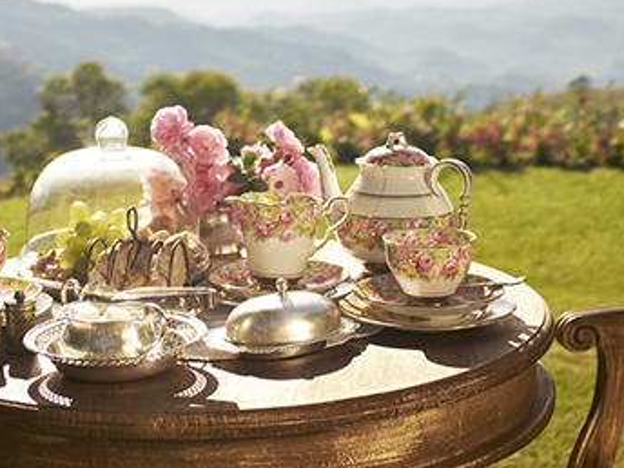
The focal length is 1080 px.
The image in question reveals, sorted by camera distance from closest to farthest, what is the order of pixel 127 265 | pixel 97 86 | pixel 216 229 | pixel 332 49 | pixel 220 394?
pixel 220 394 < pixel 127 265 < pixel 216 229 < pixel 97 86 < pixel 332 49

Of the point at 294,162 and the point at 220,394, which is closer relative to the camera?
the point at 220,394

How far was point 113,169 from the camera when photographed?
1.86 m

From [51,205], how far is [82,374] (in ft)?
2.09

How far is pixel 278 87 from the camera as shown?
8.68 metres

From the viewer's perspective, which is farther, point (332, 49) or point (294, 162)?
point (332, 49)

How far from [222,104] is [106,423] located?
8.14m

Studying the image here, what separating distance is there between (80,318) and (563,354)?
3626mm

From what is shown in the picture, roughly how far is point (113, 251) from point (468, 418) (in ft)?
1.78

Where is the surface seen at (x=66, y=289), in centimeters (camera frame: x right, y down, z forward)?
(-38, 8, 168)

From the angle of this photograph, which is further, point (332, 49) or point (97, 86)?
point (332, 49)

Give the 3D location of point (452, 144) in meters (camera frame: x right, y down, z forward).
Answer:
(0.92, -0.59, 7.11)

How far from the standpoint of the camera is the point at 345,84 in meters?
7.91

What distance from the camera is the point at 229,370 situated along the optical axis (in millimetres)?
1351

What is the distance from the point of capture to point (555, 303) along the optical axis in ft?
16.5

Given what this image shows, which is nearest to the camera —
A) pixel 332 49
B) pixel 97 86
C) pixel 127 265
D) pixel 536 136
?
pixel 127 265

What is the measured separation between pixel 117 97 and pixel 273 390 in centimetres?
903

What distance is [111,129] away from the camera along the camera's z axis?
1.91 m

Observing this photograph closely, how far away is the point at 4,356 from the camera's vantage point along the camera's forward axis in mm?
1408

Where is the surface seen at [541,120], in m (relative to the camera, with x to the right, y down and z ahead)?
(1.55, -0.77, 7.32)

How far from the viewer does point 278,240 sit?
157 centimetres

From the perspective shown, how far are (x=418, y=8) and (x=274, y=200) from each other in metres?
31.6

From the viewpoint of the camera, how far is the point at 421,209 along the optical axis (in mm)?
1712
